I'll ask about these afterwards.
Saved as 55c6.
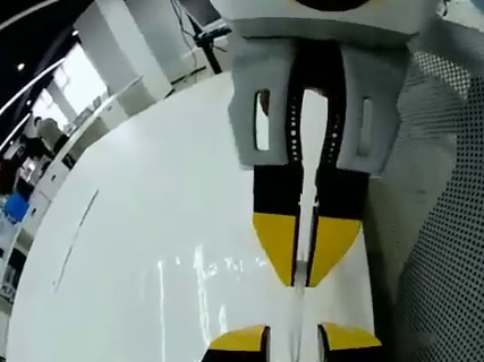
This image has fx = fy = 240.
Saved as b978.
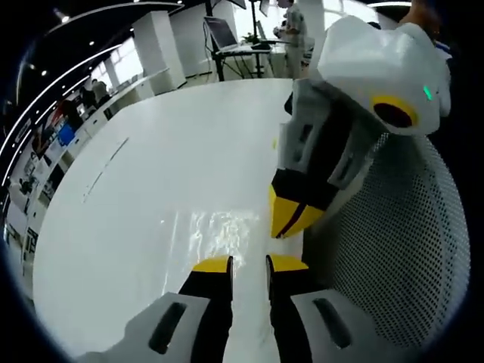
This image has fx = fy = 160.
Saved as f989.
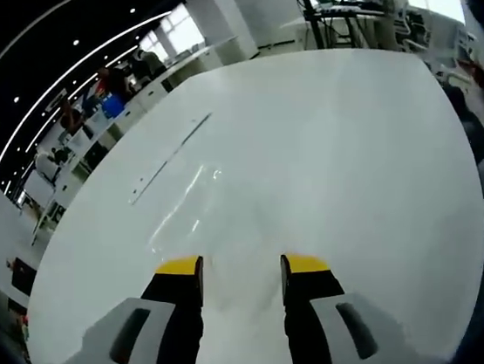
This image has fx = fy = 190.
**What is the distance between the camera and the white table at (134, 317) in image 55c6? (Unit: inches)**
Approximately 9.2 inches.

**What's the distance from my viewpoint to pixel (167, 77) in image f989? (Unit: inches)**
About 84.7 inches from the camera.

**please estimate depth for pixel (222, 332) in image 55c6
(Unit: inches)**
Around 7.1 inches.

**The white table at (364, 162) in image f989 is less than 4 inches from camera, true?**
No.

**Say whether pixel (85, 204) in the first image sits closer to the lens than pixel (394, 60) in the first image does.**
No.

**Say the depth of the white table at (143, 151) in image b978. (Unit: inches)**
About 14.9 inches from the camera.

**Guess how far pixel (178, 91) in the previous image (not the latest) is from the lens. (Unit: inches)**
That's 28.2 inches.

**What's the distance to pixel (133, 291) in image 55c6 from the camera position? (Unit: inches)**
The depth is 10.4 inches.

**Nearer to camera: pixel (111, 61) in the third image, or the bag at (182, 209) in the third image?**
It's the bag at (182, 209) in the third image.

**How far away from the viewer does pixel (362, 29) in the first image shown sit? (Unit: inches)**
Depth: 2.7 inches.

